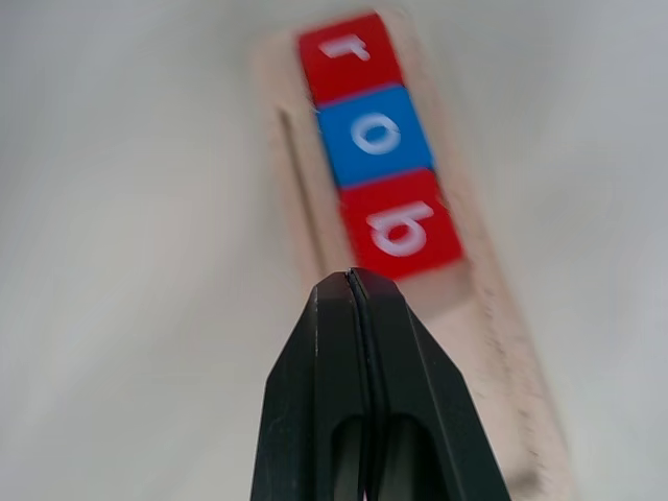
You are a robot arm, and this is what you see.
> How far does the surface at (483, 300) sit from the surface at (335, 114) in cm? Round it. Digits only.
7
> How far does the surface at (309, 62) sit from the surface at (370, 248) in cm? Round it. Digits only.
7
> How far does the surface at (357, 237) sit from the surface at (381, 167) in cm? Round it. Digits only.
2
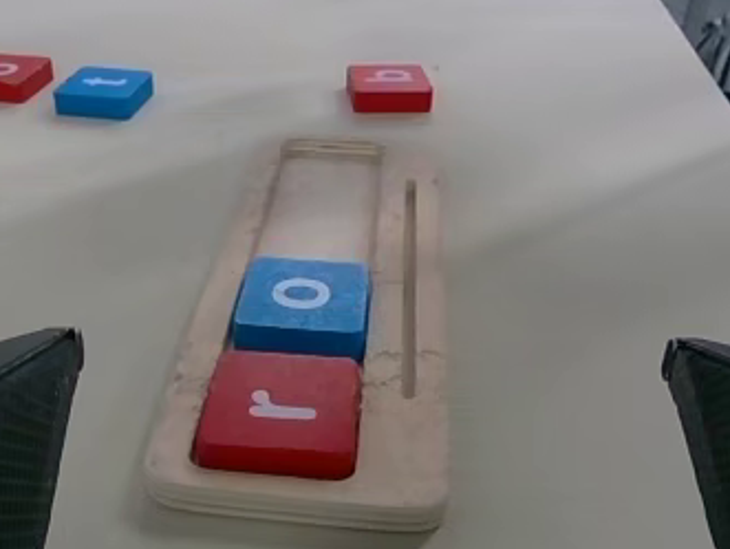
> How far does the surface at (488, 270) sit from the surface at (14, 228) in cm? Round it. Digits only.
15
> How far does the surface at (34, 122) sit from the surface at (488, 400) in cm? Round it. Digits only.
23
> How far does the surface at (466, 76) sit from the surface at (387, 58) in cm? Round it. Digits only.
4
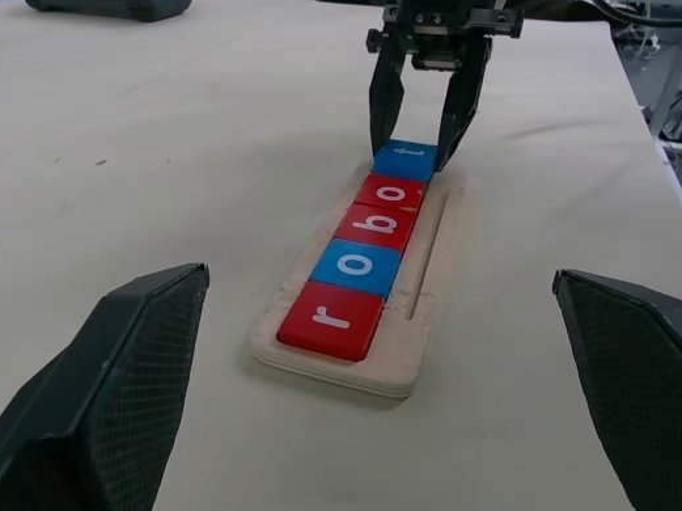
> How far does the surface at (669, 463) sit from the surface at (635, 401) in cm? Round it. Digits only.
1
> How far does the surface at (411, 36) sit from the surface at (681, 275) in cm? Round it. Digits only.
19
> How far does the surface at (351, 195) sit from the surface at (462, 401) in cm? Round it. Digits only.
14
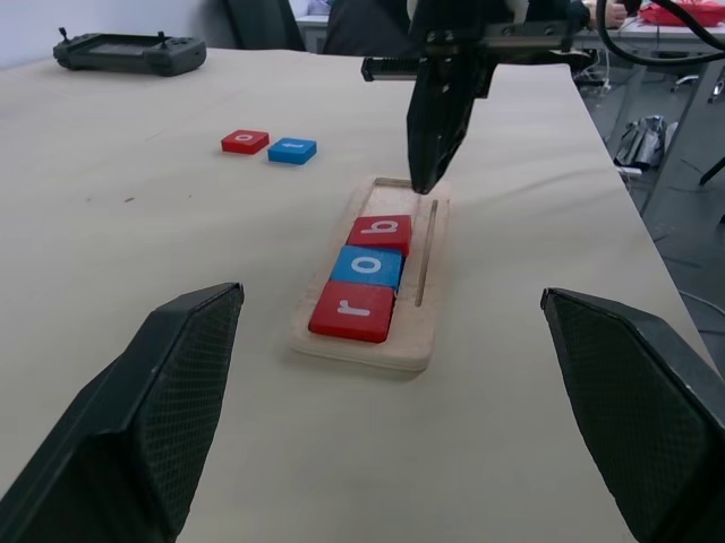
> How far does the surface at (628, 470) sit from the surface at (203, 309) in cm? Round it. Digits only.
8
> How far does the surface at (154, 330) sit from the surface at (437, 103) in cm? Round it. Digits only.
19
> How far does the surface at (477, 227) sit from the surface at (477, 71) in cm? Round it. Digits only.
9
